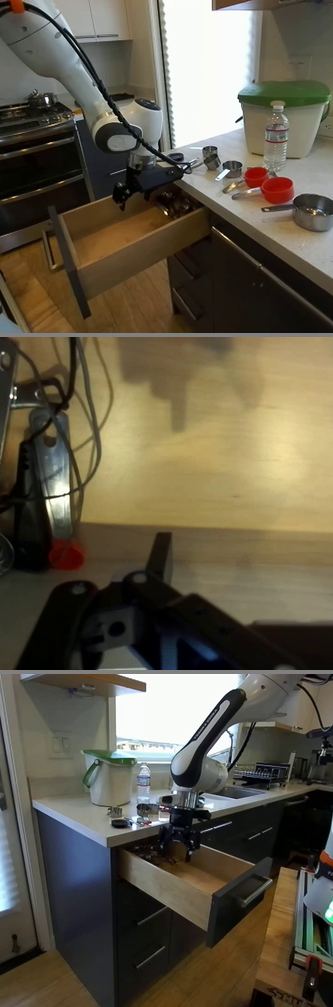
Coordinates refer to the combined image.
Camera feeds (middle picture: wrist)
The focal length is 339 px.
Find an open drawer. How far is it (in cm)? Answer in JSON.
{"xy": [233, 476], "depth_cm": 22.6}
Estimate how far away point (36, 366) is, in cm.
17.5
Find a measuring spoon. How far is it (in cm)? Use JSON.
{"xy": [55, 476], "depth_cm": 20.4}
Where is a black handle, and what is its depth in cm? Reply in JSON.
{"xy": [31, 522], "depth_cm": 21.2}
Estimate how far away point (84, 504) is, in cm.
22.6
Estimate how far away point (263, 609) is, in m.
0.232
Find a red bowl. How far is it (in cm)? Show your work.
Location: (66, 556)
Endpoints: (49, 554), (84, 555)
Size in the image = √((84 − 49)² + (555 − 554)²) = 35 px
Physical size ≈ 2.3 cm
Distance from the camera = focal length × physical size ÷ size in the image = 339 × 2.3 ÷ 35 = 22.3 cm
